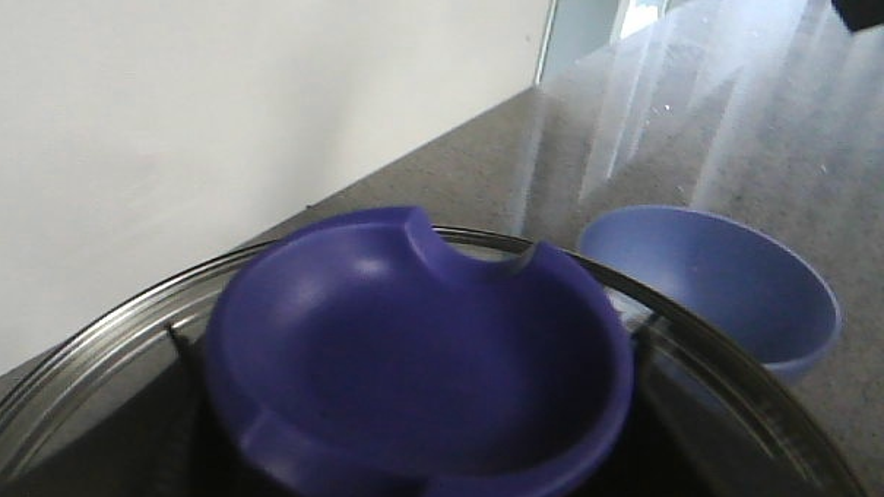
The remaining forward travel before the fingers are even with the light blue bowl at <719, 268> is 34.1 centimetres.
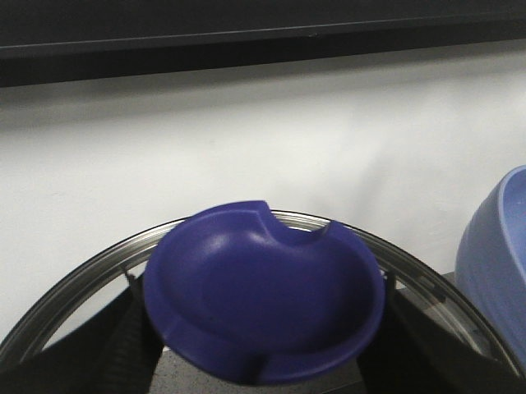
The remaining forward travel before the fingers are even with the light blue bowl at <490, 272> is 8.8 centimetres.
